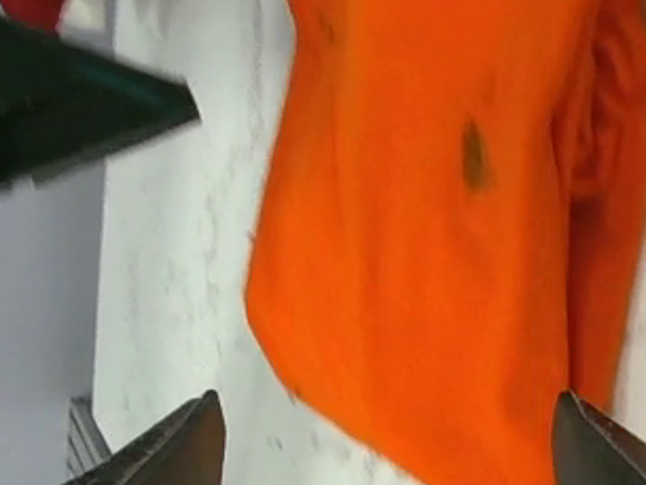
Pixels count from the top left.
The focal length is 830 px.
What depth does the camera see the orange t-shirt at [443, 174] at? I need it in cm.
About 25.9 centimeters.

Pixel [505, 365] — depth? I need it in cm.
About 23.8 centimeters.

the depth at pixel [172, 208]? I need it in cm.
About 57.0 centimeters.

Okay, pixel [149, 151] versus pixel [615, 60]: which one's closer to the camera?
Pixel [615, 60].

Work out how far pixel [335, 115] is from the camera's viewpoint. I need it in cm.
About 31.8 centimeters.

Work out how far pixel [530, 414] is from the camera's viewpoint. I need it in cm.
About 23.8 centimeters.

Find the distance between pixel [32, 318] and the camera. I need it in cm.
About 78.9 centimeters.

In the actual world, pixel [149, 151] is how far from the orange t-shirt at [443, 174]? I need it in cm.
About 38.5 centimeters.

